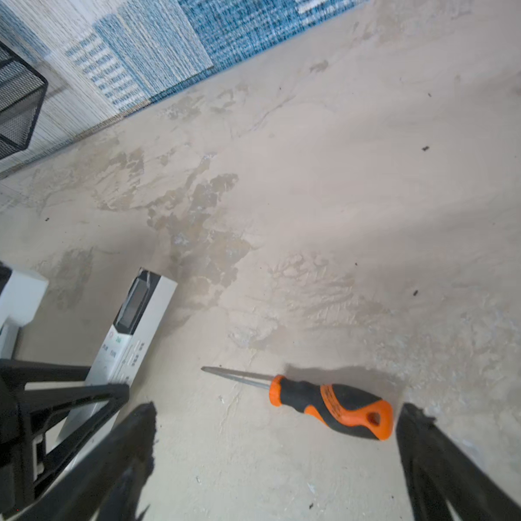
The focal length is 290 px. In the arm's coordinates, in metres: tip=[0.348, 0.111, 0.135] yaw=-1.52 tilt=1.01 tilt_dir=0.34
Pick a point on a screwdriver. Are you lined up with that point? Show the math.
Screwdriver: pixel (351, 409)
Spot straight below the gripper: (341, 422)
Error right in the image: about 0.007 m
Error up in the image: about 0.006 m
Image right, in the arm's axes = (cos(yaw), sin(yaw)) = (cos(-1.52), sin(-1.52)) = (0.051, -0.999)
Image up, in the arm's axes = (-sin(yaw), cos(yaw)) = (0.999, 0.051)
Move = error right * image right + error up * image up = 0.007 * (0.051, -0.999) + 0.006 * (0.999, 0.051) = (0.006, -0.007) m
New position = tip + move = (0.348, 0.111) + (0.006, -0.007) = (0.354, 0.104) m
Distance to move = sqrt(0.006^2 + (-0.007)^2) = 0.009 m
Lined up (within 0.02 m)? 0.009 < 0.02, so yes
